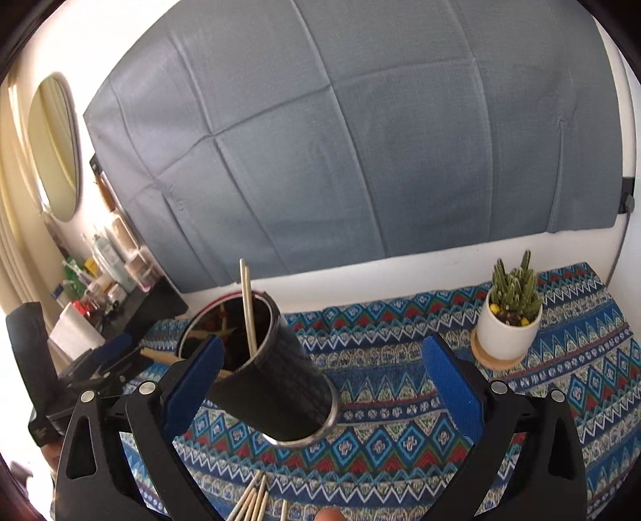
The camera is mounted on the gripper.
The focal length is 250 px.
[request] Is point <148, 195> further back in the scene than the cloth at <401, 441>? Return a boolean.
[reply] True
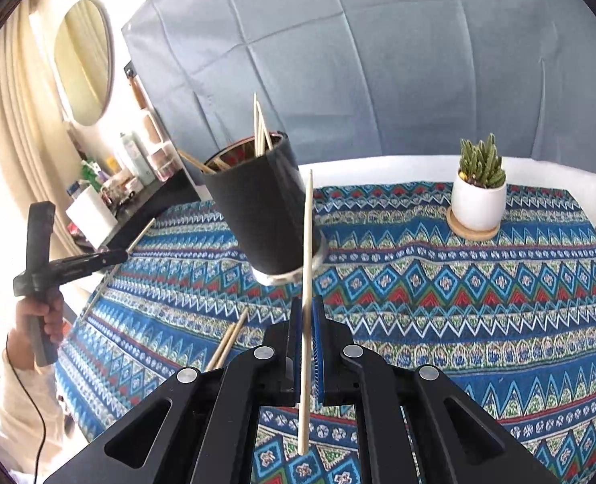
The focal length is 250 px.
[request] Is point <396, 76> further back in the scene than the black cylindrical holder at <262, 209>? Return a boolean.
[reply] True
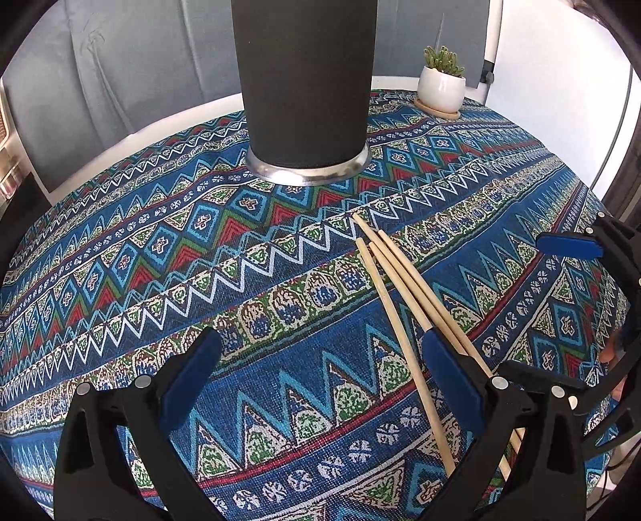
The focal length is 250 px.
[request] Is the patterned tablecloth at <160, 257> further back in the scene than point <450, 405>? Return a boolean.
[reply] True
